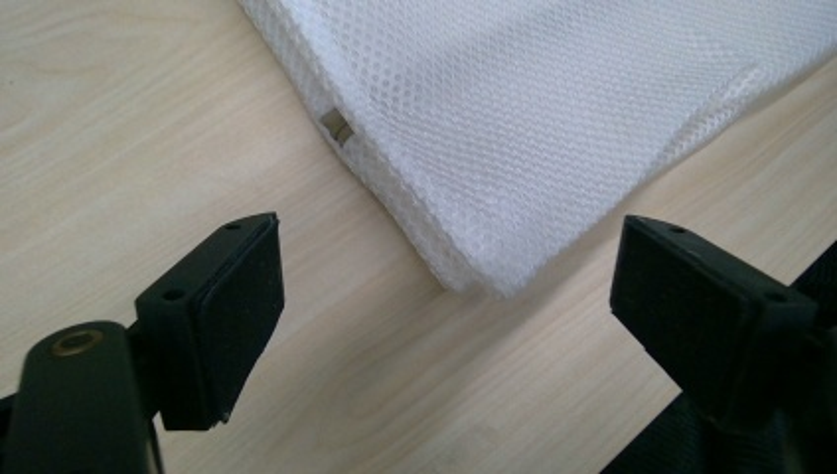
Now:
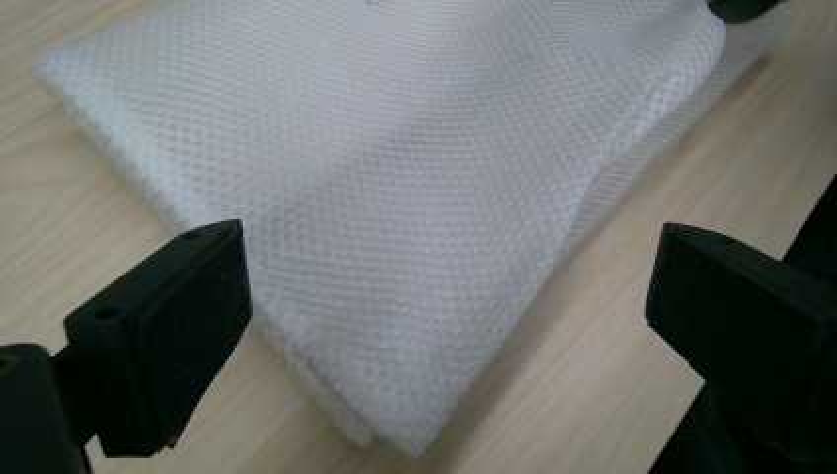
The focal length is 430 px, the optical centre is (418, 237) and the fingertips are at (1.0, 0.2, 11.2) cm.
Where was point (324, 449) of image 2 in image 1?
[418, 295]
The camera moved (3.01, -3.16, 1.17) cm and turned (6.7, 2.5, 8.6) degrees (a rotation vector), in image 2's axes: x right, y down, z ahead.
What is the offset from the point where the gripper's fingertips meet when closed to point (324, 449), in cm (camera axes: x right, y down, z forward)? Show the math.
Same point in image 1: (418, 295)
Lens distortion: small
Without the rotation = (418, 295) rotated by (-6.7, -2.5, -8.6) degrees = (412, 348)
Parallax in y = 348 - 449 = -101 px
Pixels from centre = 348 - 237 = 111 px
Depth = (focal length * move down - pixels from centre * move ahead) / parallax = (430 * (-3.16) - 111 * 1.17) / (-101) = (-1358.8 - 129.87) / (-101) = -1488.67 / (-101) = 14.7 cm
Right of the camera = (x - centre x) * depth / focal length = (324 - 418) * 14.7 / 430 = -3.2 cm
Down from the camera = (y - centre y) * depth / focal length = (449 - 237) * 14.7 / 430 = 7.2 cm
Offset = (right, down, depth) - fingertips = (-3.2, 7.2, 14.7) - (1.0, 0.2, 11.2) = (-4.2, 7.0, 3.5) cm
Between the fingers? no
